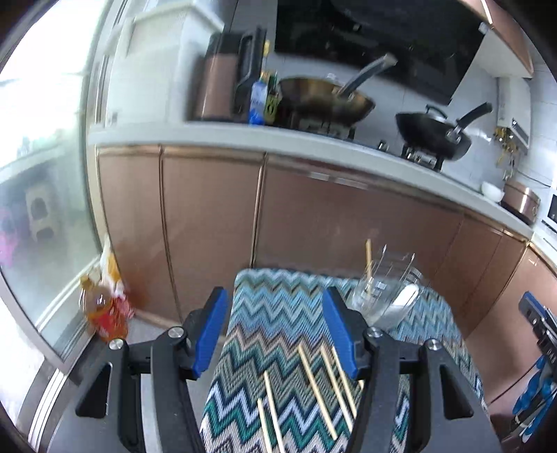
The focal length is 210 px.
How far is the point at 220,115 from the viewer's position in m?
0.44

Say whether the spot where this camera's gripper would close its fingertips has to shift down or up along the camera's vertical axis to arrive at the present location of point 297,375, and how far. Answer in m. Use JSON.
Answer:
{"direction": "down", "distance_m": 0.210}

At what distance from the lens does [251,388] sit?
0.28m

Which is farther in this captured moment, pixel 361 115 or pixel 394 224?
pixel 361 115

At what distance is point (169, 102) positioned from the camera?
384mm

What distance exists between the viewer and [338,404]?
0.26m

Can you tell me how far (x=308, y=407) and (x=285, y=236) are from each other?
0.38m

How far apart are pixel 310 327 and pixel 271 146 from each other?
1.253 ft

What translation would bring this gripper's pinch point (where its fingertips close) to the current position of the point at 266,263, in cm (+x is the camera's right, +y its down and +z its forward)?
(-2.6, 4.3, 44.0)

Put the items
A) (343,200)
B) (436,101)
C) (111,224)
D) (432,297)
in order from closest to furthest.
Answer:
1. (343,200)
2. (432,297)
3. (111,224)
4. (436,101)

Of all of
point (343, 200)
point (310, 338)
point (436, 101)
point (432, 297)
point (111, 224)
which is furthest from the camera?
point (436, 101)

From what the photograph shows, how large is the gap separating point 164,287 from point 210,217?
1.174ft

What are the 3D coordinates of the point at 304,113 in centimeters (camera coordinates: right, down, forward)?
(9.4, -39.3, 61.0)

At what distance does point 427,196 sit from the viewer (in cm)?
42.9

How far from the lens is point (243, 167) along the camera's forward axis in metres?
0.45

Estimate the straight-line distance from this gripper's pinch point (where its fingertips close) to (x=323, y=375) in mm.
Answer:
296

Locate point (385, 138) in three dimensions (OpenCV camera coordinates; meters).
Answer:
(0.540, -0.474, 0.880)

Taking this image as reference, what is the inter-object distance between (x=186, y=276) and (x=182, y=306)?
0.552ft

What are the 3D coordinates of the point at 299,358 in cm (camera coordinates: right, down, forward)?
(4.3, 22.7, 34.5)

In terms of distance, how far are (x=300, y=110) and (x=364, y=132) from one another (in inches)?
18.03

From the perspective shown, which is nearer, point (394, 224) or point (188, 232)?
point (394, 224)

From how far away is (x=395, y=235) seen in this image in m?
0.49

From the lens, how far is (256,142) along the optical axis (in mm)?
417

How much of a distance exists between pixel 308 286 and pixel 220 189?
1.046ft

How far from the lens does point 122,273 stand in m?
0.67

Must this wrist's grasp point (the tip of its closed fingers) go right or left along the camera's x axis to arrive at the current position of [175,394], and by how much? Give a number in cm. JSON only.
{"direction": "left", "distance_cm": 3.0}

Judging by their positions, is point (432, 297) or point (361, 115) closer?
point (432, 297)
